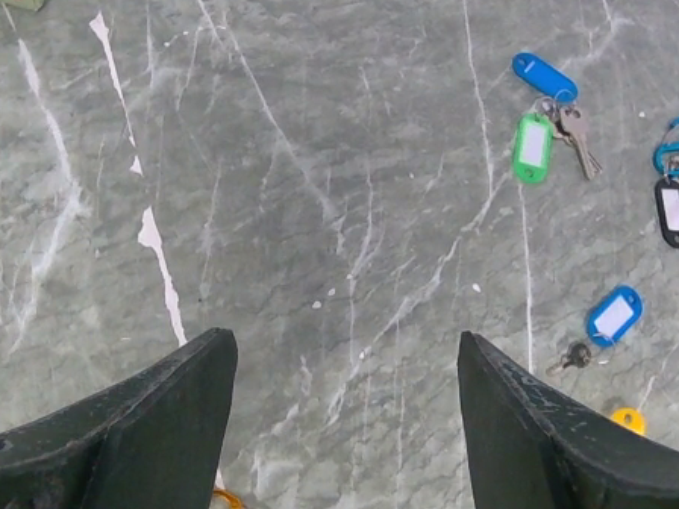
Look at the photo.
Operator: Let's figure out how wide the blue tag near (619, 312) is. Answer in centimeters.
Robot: 2.3
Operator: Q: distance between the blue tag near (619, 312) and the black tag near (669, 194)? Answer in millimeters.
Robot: 99
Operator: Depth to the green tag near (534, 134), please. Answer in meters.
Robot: 0.378
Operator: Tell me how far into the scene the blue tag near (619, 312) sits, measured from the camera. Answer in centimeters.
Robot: 35.8
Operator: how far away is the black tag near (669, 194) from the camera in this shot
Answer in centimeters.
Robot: 39.6
